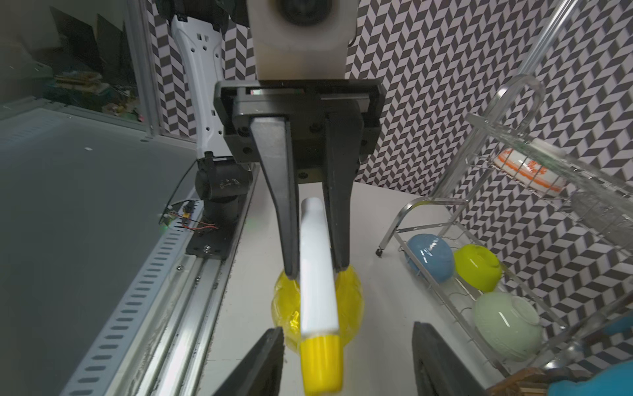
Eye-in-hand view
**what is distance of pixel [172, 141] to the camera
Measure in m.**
0.653

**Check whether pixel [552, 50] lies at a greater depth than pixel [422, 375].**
Yes.

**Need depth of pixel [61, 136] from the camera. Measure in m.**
0.542

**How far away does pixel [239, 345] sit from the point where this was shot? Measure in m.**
0.328

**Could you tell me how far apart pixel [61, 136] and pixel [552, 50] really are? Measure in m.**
1.272

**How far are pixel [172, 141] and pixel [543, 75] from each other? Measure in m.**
1.058

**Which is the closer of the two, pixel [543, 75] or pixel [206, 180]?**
pixel [206, 180]

